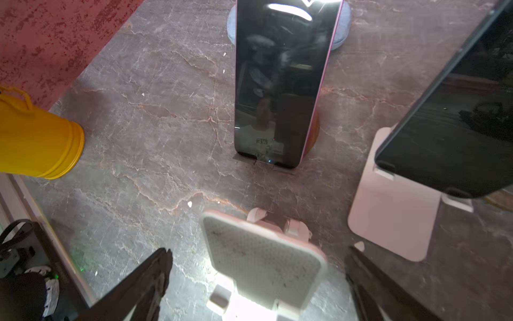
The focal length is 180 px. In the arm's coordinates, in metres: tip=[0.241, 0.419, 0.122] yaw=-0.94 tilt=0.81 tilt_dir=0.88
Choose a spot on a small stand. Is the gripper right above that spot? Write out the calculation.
Small stand: at (267, 272)
Where the gripper would land: (251, 258)
Offset right in the picture ≈ 0.006 m
Offset up in the picture ≈ -0.008 m
Picture right, in the arm's axes = (cos(yaw), sin(yaw)) = (cos(-0.94), sin(-0.94)) = (0.590, -0.808)
Picture up, in the arm's axes = (-sin(yaw), cos(yaw)) = (0.808, 0.590)
Move = offset right · picture right + offset up · picture up = 0.006 · (0.590, -0.808) + (-0.008) · (0.808, 0.590) = (-0.003, -0.010) m
Target = tip + move = (0.241, 0.419) + (-0.003, -0.010) = (0.238, 0.409) m
Distance to move = √((-0.003)² + (-0.010)²) = 0.010 m
Lined up (within 0.02 m)? 0.010 < 0.02, so yes
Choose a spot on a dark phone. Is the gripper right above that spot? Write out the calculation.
Dark phone: at (455, 125)
Where the gripper would land: (251, 258)
Offset right in the picture ≈ 0.117 m
Offset up in the picture ≈ 0.065 m
Picture right, in the arm's axes = (cos(yaw), sin(yaw)) = (cos(-0.94), sin(-0.94)) = (0.590, -0.808)
Picture up, in the arm's axes = (-sin(yaw), cos(yaw)) = (0.808, 0.590)
Move = offset right · picture right + offset up · picture up = 0.117 · (0.590, -0.808) + 0.065 · (0.808, 0.590) = (0.122, -0.056) m
Target = tip + move = (0.241, 0.419) + (0.122, -0.056) = (0.363, 0.363) m
Distance to move = √(0.122² + (-0.056)²) = 0.134 m
Lined up (within 0.02 m)? 0.134 ≥ 0.02, so no
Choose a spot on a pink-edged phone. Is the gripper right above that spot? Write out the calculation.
Pink-edged phone: at (280, 80)
Where the gripper would land: (251, 258)
Offset right in the picture ≈ 0.020 m
Offset up in the picture ≈ 0.115 m
Picture right, in the arm's axes = (cos(yaw), sin(yaw)) = (cos(-0.94), sin(-0.94)) = (0.590, -0.808)
Picture up, in the arm's axes = (-sin(yaw), cos(yaw)) = (0.808, 0.590)
Move = offset right · picture right + offset up · picture up = 0.020 · (0.590, -0.808) + 0.115 · (0.808, 0.590) = (0.105, 0.052) m
Target = tip + move = (0.241, 0.419) + (0.105, 0.052) = (0.346, 0.471) m
Distance to move = √(0.105² + 0.052²) = 0.117 m
Lined up (within 0.02 m)? 0.117 ≥ 0.02, so no
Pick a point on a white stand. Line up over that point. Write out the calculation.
White stand: at (388, 216)
Where the gripper would land: (251, 258)
Offset right in the picture ≈ 0.111 m
Offset up in the picture ≈ 0.019 m
Picture right, in the arm's axes = (cos(yaw), sin(yaw)) = (cos(-0.94), sin(-0.94)) = (0.590, -0.808)
Picture up, in the arm's axes = (-sin(yaw), cos(yaw)) = (0.808, 0.590)
Move = offset right · picture right + offset up · picture up = 0.111 · (0.590, -0.808) + 0.019 · (0.808, 0.590) = (0.081, -0.078) m
Target = tip + move = (0.241, 0.419) + (0.081, -0.078) = (0.322, 0.341) m
Distance to move = √(0.081² + (-0.078)²) = 0.112 m
Lined up before moving (within 0.02 m)? 0.112 ≥ 0.02, so no
